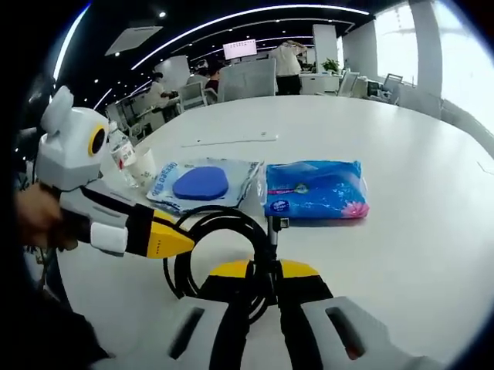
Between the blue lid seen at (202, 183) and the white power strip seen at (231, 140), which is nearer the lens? That's the blue lid.
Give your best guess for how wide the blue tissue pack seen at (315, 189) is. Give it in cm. About 7.5 centimeters.
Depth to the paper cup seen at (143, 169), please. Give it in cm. It's about 26.8 centimeters away.
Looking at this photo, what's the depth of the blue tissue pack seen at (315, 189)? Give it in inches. About 8.1 inches.
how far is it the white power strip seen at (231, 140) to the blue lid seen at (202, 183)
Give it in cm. Roughly 19.3 centimeters.
